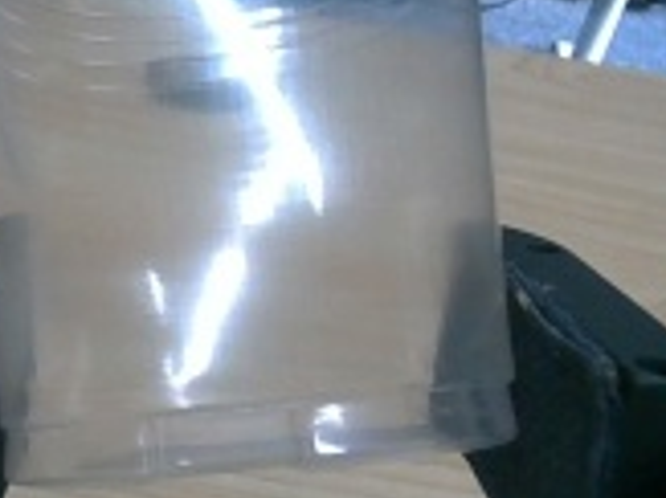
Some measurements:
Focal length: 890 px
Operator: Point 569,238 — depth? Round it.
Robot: 33 cm
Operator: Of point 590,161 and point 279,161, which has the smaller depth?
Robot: Point 279,161
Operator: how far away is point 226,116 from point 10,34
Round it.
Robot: 2 cm
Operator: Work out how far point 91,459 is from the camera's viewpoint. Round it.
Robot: 8 cm
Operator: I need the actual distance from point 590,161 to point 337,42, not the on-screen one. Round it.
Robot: 31 cm
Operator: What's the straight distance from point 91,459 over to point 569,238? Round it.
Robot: 27 cm
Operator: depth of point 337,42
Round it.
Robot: 8 cm
